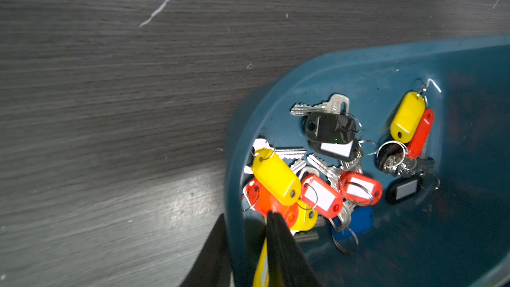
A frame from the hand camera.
### To get farther from the yellow tag seen at 406,119, which way should the gripper slide sideways in the camera's view, right or left?
left

### So that the arms' paths don't cross, which object should the right-hand arm in the image handle, the yellow tag seen at 406,119 or the red-tagged key seen at 319,194?
the yellow tag

### Using the usual image convention with the origin at the top-left corner, which has a greater row index: the red-tagged key seen at 319,194 or the yellow tag seen at 406,119?
the red-tagged key

